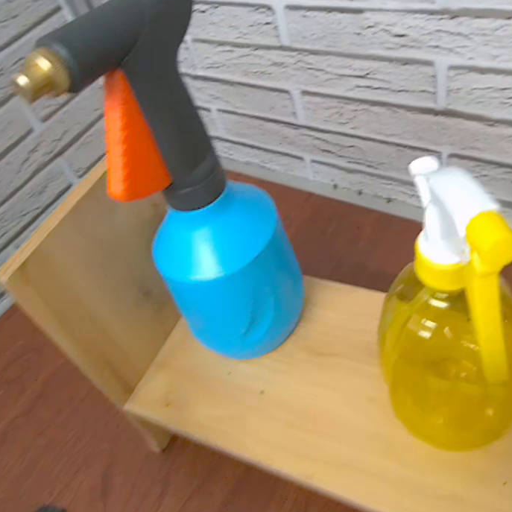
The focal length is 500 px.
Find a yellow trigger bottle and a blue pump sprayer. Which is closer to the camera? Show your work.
Yellow trigger bottle: at (453, 335), depth ≈ 26.1 cm
Blue pump sprayer: at (224, 258), depth ≈ 32.7 cm
Depths: 26.1 < 32.7
Closer: yellow trigger bottle
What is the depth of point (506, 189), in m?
0.514
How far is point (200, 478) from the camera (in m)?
0.422
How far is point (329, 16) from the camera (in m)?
0.488
